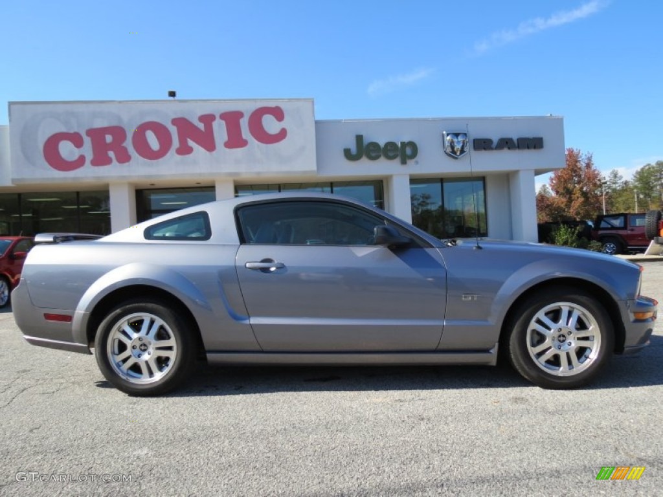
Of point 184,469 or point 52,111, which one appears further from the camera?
point 52,111

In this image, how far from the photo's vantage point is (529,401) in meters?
3.25

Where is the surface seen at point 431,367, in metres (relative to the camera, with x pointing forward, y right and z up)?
(4.10, 0.92, -1.10)

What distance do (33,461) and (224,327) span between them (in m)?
1.40

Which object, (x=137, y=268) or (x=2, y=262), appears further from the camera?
(x=2, y=262)

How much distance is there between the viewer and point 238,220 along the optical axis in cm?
371

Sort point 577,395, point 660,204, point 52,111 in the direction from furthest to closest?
point 660,204, point 52,111, point 577,395

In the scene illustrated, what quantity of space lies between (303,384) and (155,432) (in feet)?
4.08

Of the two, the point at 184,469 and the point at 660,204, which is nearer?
the point at 184,469

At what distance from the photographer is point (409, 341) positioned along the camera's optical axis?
3.43 metres

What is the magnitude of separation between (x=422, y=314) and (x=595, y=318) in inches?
52.3

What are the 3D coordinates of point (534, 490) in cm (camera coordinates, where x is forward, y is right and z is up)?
(220, 100, -119)

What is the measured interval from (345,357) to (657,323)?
4.45 m

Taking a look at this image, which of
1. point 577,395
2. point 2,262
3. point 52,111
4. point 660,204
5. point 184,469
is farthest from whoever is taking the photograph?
point 660,204

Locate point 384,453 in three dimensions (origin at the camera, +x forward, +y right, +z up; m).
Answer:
(2.58, 0.31, -1.18)

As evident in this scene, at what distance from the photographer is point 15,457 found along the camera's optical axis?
8.63ft

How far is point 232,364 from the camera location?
11.7 ft

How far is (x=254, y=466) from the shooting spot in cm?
247

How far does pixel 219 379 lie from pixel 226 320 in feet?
2.65

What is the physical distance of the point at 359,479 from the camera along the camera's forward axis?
7.63 ft

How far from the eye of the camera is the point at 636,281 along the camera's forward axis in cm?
349

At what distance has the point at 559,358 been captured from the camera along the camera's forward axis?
3.43 meters

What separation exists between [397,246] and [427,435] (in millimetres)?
1377
